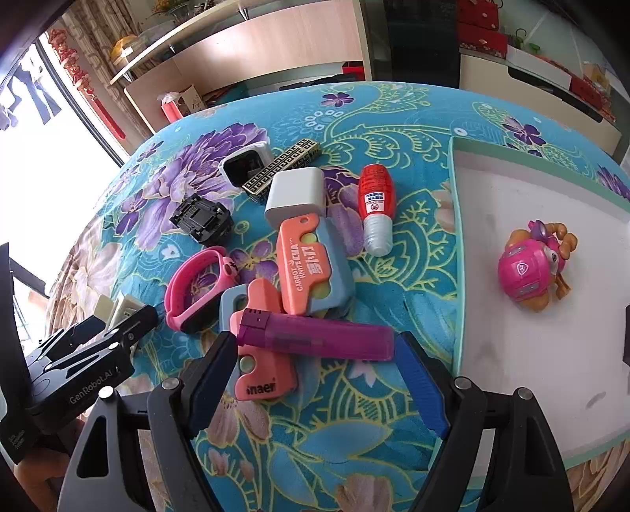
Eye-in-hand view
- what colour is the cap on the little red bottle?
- the cap is white.
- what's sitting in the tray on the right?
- a small toy figure in a pink outfit is in the tray.
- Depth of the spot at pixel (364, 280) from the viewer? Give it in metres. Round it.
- 0.15 m
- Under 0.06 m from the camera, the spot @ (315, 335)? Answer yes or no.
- no
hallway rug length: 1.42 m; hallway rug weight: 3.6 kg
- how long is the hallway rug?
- 1.42 m
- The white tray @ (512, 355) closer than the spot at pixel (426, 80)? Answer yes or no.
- yes
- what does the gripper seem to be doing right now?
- it seems to be picking up a purple tube-shaped item from the pile on the table.
